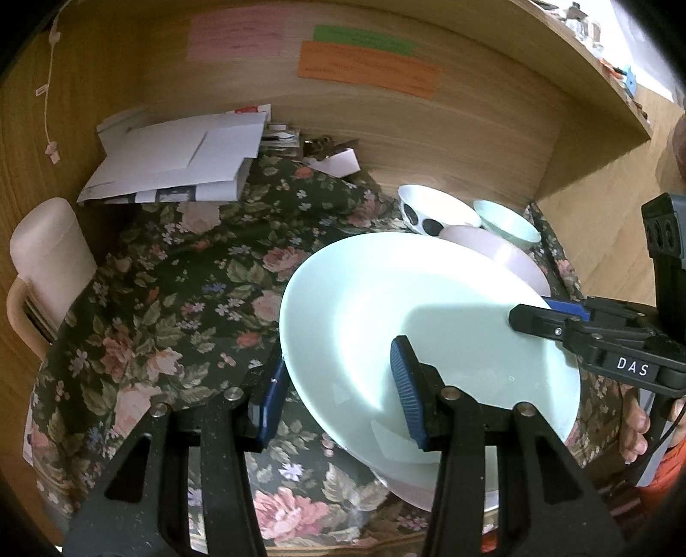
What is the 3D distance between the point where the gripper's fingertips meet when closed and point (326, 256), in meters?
0.06

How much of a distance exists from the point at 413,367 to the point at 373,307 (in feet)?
0.20

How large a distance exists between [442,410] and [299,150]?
0.31m

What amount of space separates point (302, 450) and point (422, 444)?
0.404 ft

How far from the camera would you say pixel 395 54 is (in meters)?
0.28

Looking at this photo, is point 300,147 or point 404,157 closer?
point 300,147

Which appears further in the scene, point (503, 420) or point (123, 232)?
point (123, 232)

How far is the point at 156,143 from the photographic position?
21.3cm

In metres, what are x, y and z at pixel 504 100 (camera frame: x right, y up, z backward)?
(0.287, 0.311, -0.322)

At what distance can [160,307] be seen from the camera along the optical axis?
8.72 inches

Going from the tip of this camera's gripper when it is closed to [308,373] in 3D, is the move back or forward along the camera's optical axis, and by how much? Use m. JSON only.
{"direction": "back", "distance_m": 0.030}

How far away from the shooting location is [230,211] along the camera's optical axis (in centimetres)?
27.4

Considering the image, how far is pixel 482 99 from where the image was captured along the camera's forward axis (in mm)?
326

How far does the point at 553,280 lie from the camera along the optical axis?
36.6cm

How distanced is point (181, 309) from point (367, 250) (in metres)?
0.19

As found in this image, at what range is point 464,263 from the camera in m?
0.18

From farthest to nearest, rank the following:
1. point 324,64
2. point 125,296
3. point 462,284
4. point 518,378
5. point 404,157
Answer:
point 404,157 > point 324,64 > point 125,296 > point 462,284 > point 518,378

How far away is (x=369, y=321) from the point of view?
144mm

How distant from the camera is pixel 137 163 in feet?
0.64

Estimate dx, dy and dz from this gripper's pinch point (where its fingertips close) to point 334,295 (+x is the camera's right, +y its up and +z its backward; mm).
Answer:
(-5, 24, -16)

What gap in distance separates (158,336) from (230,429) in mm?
198

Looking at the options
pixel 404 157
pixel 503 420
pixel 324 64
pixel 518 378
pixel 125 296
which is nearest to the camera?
pixel 503 420

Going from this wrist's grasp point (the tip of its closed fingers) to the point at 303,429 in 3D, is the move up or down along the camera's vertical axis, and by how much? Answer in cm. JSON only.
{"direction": "down", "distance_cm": 7.5}

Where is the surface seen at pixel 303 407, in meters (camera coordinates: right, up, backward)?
(-0.030, -0.099, -0.179)

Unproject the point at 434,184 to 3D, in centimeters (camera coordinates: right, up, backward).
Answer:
(16.8, 16.9, -44.5)

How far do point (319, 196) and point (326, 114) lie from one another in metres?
0.15

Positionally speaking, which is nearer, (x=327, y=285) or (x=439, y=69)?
(x=327, y=285)
